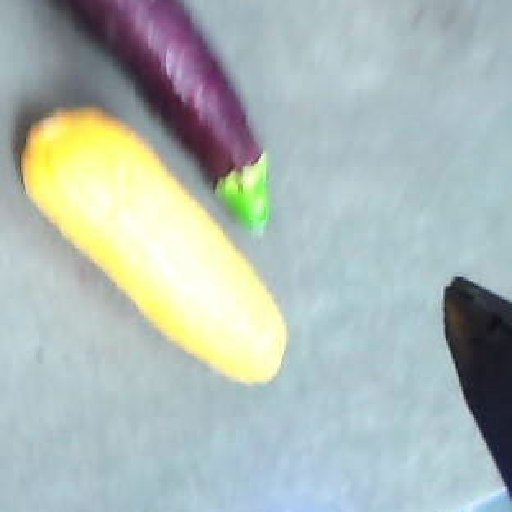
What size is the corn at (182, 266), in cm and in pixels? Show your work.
True size: about 13.2 cm
Edge pixels: (38, 123), (280, 364)
Apparent size = sqrt((280 - 38)^2 + (364 - 123)^2) = 342 px
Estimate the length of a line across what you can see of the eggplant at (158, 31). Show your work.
True size: about 3.4 cm
Edge pixels: (120, 64), (186, 8)
Apparent size = sqrt((186 - 120)^2 + (64 - 8)^2) = 87 px
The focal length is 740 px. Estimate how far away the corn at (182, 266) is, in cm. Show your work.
Depth = focal length * true size / apparent size = 740 * 13.2 / 342 = 28.6 cm
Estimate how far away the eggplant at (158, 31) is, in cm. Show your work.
Depth = focal length * true size / apparent size = 740 * 3.4 / 87 = 28.9 cm
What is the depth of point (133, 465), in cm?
28.4
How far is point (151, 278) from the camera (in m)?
0.265
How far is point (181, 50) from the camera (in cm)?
28.9
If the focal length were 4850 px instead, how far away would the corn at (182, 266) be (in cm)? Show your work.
Depth = focal length * true size / apparent size = 4850 * 13.2 / 342 = 187.2 cm
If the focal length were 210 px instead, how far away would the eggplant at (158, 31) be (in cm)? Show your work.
Depth = focal length * true size / apparent size = 210 * 3.4 / 87 = 8.2 cm
